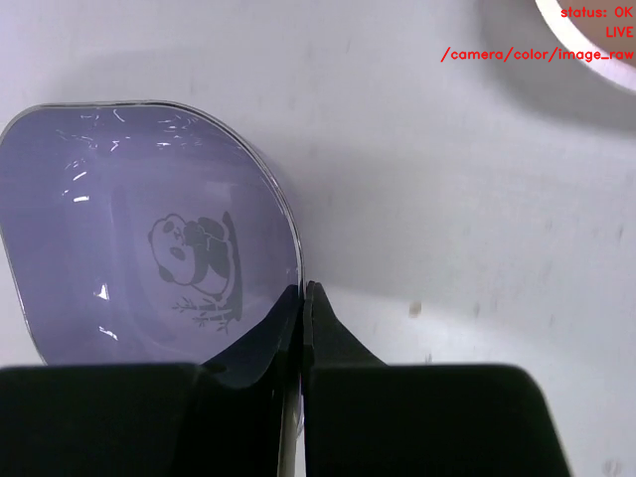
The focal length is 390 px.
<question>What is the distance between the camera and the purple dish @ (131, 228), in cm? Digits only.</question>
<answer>18.2</answer>
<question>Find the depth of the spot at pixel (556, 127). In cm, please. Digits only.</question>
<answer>13.3</answer>
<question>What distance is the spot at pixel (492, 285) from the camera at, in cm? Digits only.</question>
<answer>15.5</answer>
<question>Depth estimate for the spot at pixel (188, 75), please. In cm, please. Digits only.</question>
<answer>15.9</answer>
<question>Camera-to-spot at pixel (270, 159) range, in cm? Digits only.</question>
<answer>16.1</answer>
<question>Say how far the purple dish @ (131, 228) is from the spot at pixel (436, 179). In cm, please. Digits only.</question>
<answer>13.7</answer>
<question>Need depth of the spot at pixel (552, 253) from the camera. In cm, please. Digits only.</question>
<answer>14.6</answer>
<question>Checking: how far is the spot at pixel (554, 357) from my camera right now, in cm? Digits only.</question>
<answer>15.7</answer>
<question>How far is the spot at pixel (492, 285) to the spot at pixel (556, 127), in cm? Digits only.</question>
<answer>6.2</answer>
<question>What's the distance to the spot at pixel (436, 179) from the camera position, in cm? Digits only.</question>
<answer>14.8</answer>
